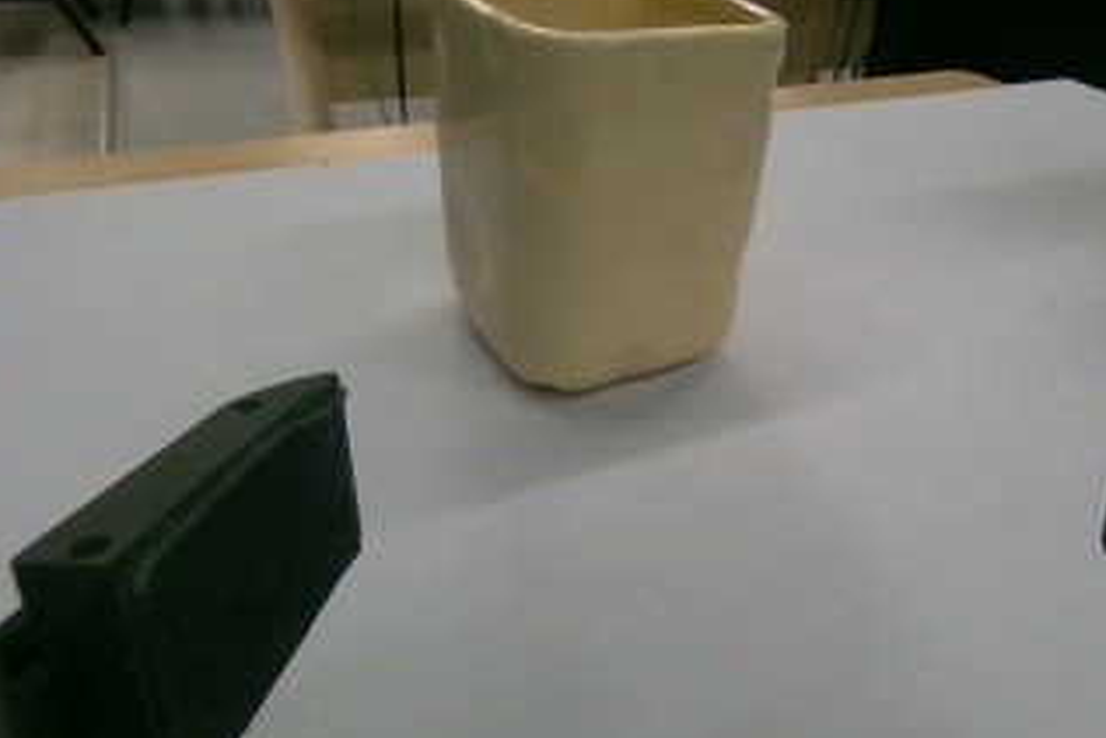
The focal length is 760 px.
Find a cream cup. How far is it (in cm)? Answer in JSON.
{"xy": [607, 166], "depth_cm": 19.6}
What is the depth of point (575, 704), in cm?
16.6
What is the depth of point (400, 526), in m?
0.201
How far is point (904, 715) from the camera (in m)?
0.170
